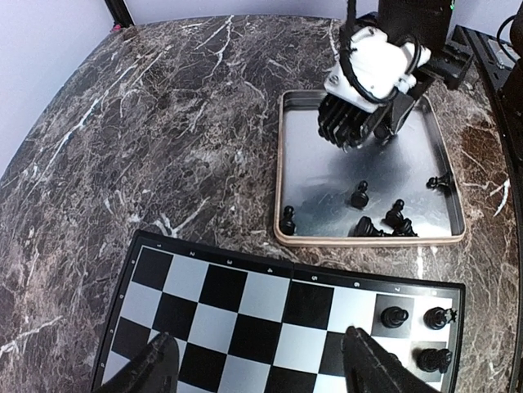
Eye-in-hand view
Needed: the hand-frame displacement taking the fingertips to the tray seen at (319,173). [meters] right by 0.055 / up by 0.004 / forward by 0.178
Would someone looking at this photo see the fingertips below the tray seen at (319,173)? yes
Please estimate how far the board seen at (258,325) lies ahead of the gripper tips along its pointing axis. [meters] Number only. 0.070
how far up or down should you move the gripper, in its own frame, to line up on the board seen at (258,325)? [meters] down by 0.071
